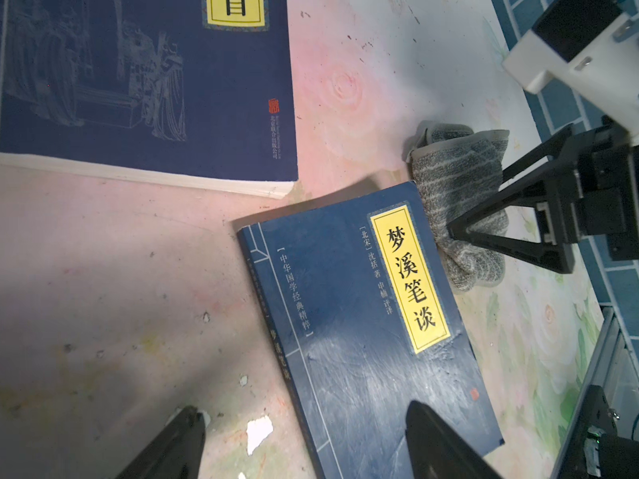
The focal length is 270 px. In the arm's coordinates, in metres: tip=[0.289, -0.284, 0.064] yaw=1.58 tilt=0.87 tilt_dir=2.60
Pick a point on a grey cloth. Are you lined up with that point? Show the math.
Grey cloth: at (455, 157)
Spot straight below the gripper: (253, 384)
Gap right in the image: about 0.148 m
Gap up in the image: about 0.150 m
Image right, in the arm's axes = (cos(yaw), sin(yaw)) = (cos(1.58), sin(1.58)) = (-0.009, 1.000)
Image up, in the arm's axes = (-sin(yaw), cos(yaw)) = (-1.000, -0.009)
Move = gap right * image right + gap up * image up = 0.148 * (-0.009, 1.000) + 0.150 * (-1.000, -0.009) = (-0.151, 0.147) m
Target = tip + move = (0.289, -0.284) + (-0.151, 0.147) = (0.138, -0.137) m
Distance to move = sqrt((-0.151)^2 + 0.147^2) = 0.211 m
Lined up (within 0.02 m)? 0.211 >= 0.02, so no
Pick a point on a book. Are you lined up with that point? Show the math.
Book: at (373, 346)
Spot straight below the gripper: (253, 384)
Gap right in the image: about 0.068 m
Gap up in the image: about 0.015 m
Image right, in the arm's axes = (cos(yaw), sin(yaw)) = (cos(1.58), sin(1.58)) = (-0.009, 1.000)
Image up, in the arm's axes = (-sin(yaw), cos(yaw)) = (-1.000, -0.009)
Move = gap right * image right + gap up * image up = 0.068 * (-0.009, 1.000) + 0.015 * (-1.000, -0.009) = (-0.016, 0.068) m
Target = tip + move = (0.289, -0.284) + (-0.016, 0.068) = (0.273, -0.216) m
Distance to move = sqrt((-0.016)^2 + 0.068^2) = 0.070 m
Lined up (within 0.02 m)? 0.070 >= 0.02, so no
